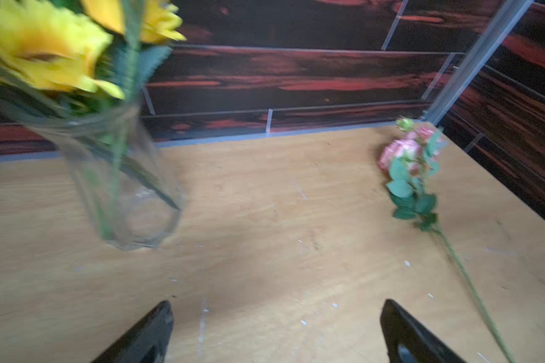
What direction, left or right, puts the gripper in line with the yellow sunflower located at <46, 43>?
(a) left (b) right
a
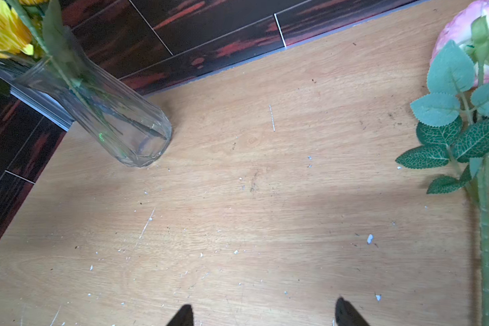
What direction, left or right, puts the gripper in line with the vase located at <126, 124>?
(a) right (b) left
b
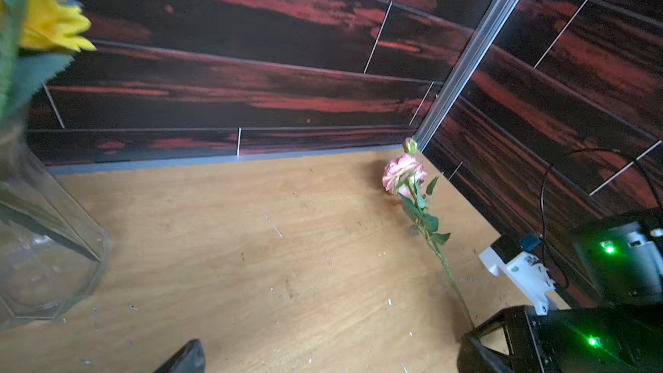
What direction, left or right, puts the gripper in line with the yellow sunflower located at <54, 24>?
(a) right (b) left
b
